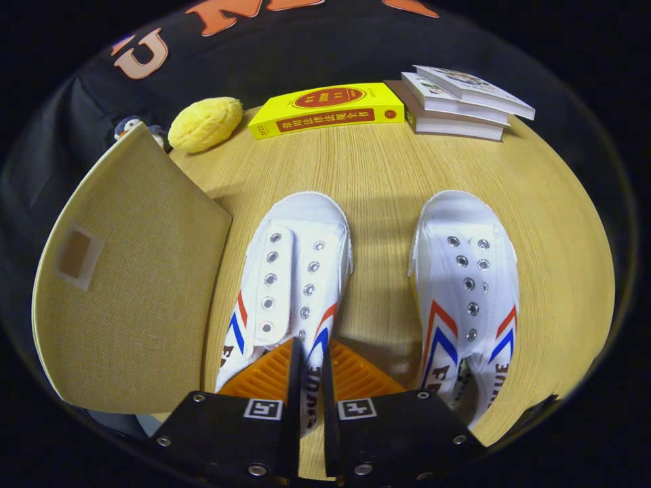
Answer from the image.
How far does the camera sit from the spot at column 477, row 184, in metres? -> roughly 0.209 metres
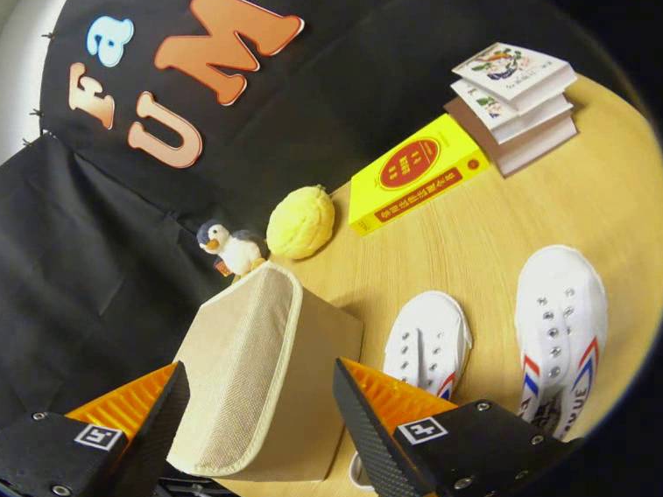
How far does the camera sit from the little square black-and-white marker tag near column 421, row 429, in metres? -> roughly 0.073 metres
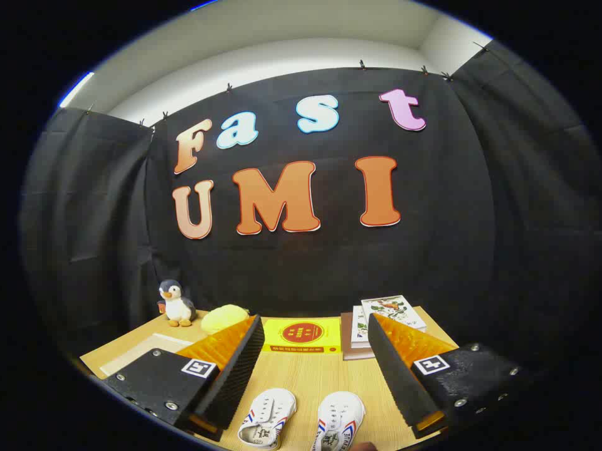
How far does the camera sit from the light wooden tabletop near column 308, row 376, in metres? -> roughly 0.361 metres
